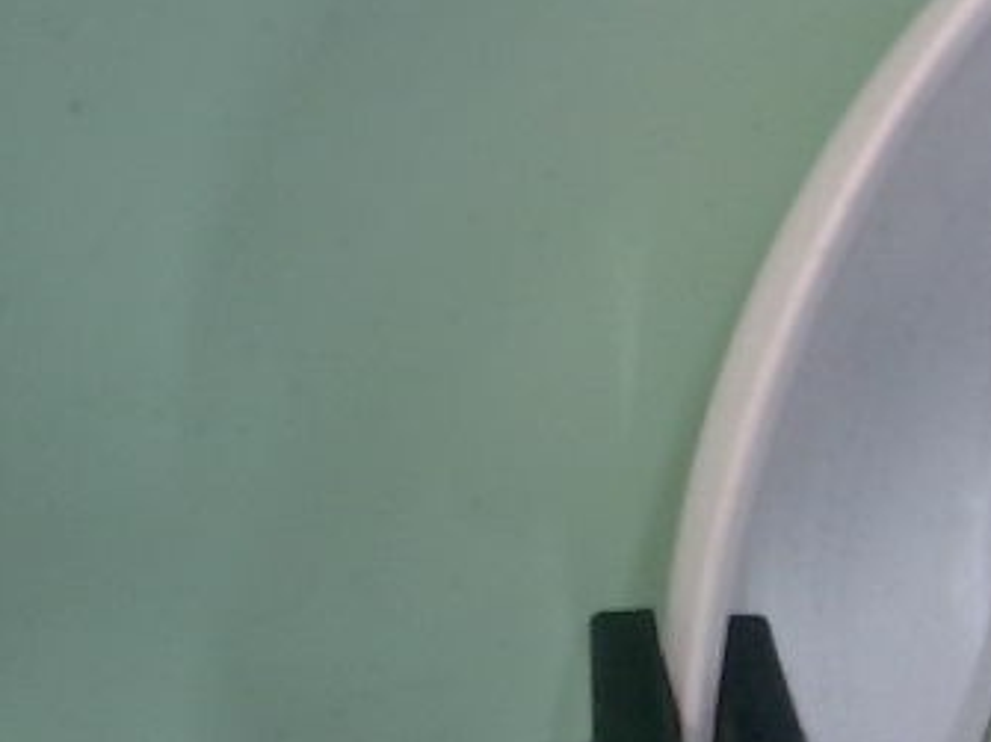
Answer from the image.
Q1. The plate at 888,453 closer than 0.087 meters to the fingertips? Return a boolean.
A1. true

